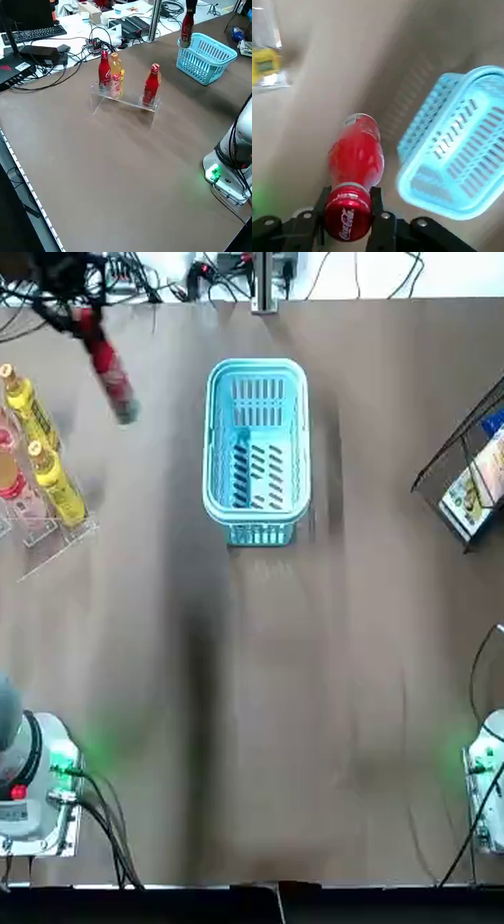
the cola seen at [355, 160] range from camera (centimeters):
15
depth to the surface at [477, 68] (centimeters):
40
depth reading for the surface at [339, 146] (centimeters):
17
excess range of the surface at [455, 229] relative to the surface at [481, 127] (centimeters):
19
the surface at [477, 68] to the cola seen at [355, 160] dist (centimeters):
34
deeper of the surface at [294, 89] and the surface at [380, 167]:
surface at [294, 89]
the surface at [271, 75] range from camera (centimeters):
49
